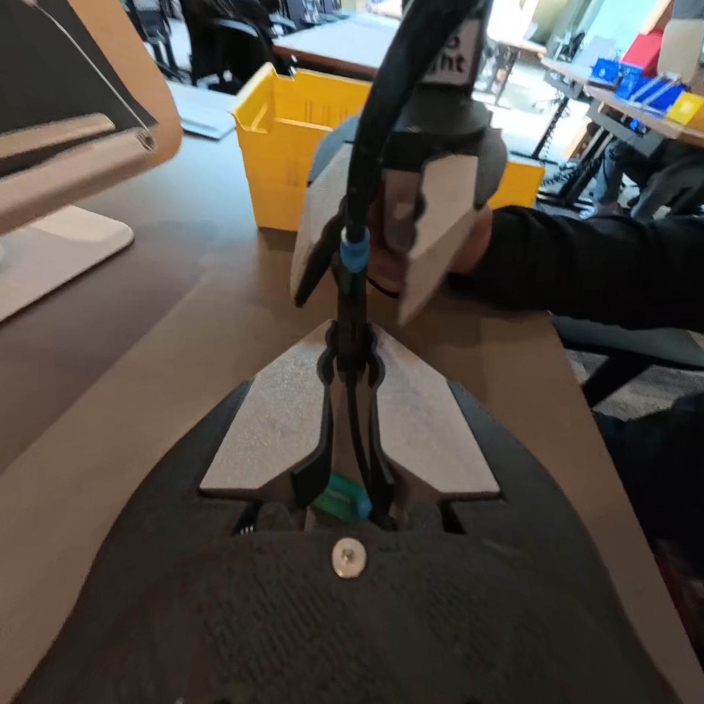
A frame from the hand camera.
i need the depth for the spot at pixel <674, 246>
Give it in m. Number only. 0.273
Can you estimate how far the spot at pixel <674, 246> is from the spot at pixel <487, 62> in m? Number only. 6.174
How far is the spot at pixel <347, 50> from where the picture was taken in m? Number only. 1.454
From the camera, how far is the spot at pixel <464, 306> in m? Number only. 0.292
